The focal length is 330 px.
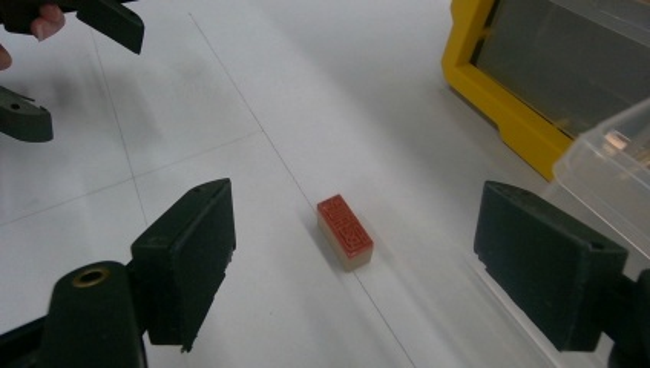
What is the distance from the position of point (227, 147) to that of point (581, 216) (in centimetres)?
20.2

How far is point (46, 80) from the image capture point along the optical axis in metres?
0.276

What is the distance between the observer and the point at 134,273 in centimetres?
6.5

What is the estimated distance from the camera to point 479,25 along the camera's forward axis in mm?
231

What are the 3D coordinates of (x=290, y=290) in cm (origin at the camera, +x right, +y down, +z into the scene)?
(-1.8, 5.7, 17.7)

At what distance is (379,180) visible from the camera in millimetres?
221

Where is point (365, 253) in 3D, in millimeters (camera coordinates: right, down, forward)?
(21, 36, 171)

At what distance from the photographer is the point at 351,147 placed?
0.782 ft

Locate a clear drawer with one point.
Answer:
[609, 164]

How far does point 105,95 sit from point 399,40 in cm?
26.4

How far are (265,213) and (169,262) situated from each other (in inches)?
5.57

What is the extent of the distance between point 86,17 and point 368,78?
0.204m

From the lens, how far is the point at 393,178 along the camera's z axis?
223mm

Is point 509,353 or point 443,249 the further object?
point 443,249

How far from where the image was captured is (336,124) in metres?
0.252

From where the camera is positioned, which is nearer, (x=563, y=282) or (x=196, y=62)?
(x=563, y=282)

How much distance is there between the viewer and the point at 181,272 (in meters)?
0.067

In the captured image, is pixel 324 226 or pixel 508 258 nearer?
pixel 508 258
